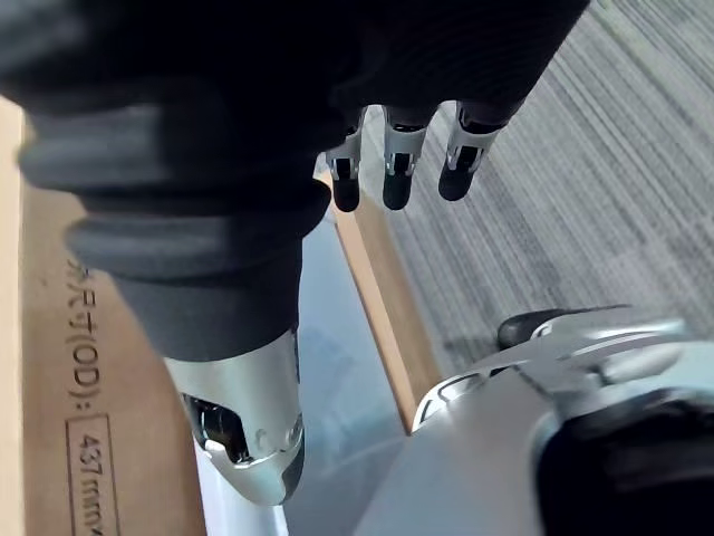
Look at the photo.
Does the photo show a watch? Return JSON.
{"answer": false}
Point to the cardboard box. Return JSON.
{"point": [67, 370]}
